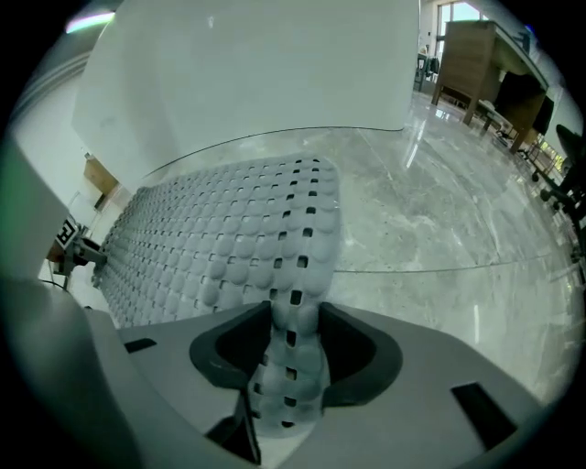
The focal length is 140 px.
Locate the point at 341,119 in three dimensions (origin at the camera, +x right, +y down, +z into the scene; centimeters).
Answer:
(10.4, -27.1, 25.9)

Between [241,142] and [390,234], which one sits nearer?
[390,234]

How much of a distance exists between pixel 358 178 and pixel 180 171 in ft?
1.475

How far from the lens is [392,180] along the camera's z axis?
0.166 metres

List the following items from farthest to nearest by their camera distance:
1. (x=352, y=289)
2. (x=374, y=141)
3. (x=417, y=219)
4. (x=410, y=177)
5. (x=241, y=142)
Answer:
(x=241, y=142)
(x=374, y=141)
(x=410, y=177)
(x=417, y=219)
(x=352, y=289)

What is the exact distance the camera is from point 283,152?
237 millimetres

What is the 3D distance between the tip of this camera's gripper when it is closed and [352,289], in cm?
5.6

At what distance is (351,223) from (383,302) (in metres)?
0.084

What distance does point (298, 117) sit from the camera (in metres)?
0.269

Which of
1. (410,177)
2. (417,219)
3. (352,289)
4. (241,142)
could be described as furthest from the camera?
(241,142)

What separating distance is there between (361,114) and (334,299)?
374 mm

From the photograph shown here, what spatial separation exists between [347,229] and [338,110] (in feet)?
0.975

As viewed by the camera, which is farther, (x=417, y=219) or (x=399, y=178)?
(x=399, y=178)

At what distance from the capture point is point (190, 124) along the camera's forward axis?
10.73 inches

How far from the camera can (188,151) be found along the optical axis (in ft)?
1.154

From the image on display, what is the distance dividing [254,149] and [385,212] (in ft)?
0.926

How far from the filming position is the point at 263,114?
0.265 metres

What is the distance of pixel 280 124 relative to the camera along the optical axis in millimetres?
286

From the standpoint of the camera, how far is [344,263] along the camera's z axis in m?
0.124

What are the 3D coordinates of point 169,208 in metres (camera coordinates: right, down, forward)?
(-0.198, -0.042, 0.168)

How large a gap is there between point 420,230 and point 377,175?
9.7cm

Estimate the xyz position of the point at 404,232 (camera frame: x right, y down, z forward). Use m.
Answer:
(0.117, -0.003, 0.128)

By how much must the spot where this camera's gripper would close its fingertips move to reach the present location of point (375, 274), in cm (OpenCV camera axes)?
(8.0, -1.7, 0.8)

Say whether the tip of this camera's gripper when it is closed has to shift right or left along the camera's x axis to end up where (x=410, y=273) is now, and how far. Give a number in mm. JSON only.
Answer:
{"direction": "right", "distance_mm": 116}

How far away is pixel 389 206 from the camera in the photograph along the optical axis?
147 millimetres
